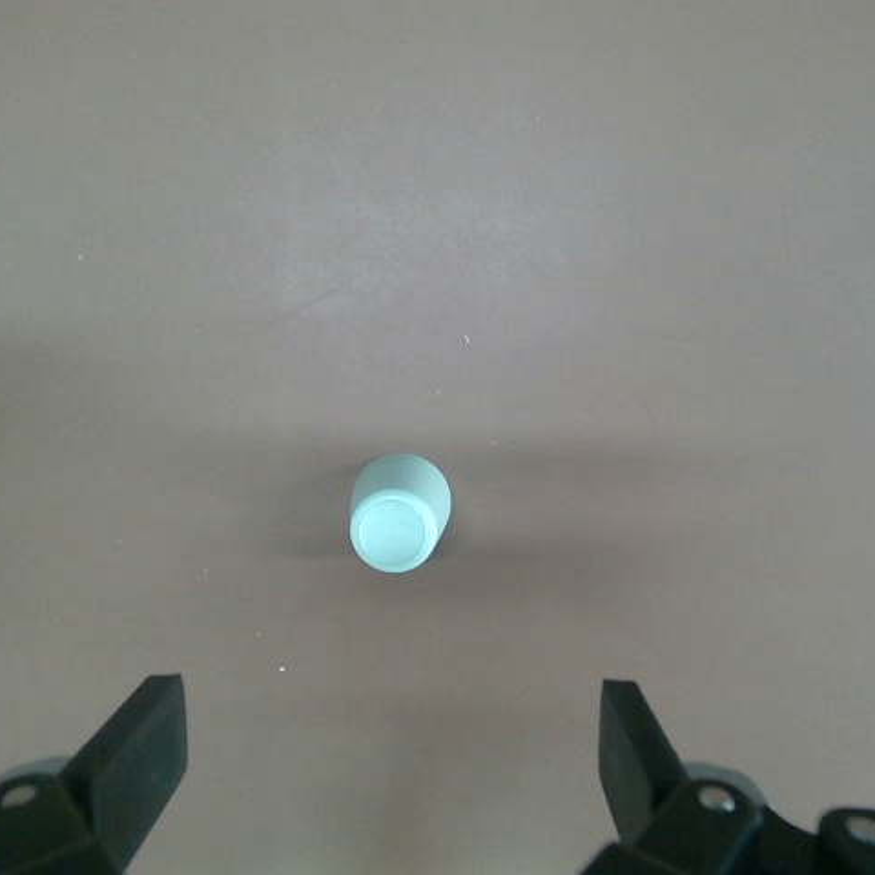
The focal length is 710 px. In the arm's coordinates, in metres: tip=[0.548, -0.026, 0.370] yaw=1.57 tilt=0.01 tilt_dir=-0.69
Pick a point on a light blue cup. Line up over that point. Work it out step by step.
Light blue cup: at (400, 505)
Where the gripper would land: (433, 456)
Offset right in the image ≈ -0.020 m
Offset up in the image ≈ -0.019 m
Image right, in the arm's axes = (cos(yaw), sin(yaw)) = (cos(1.57), sin(1.57)) = (0.001, 1.000)
Image up, in the arm's axes = (-sin(yaw), cos(yaw)) = (-1.000, 0.001)
Move = offset right × image right + offset up × image up = -0.020 × (0.001, 1.000) + (-0.019) × (-1.000, 0.001) = (0.019, -0.020) m
New position = tip + move = (0.548, -0.026) + (0.019, -0.020) = (0.567, -0.046) m
Length of the move = √(0.019² + (-0.020)²) = 0.028 m
Lined up already (within 0.02 m)? 0.028 ≥ 0.02, so no
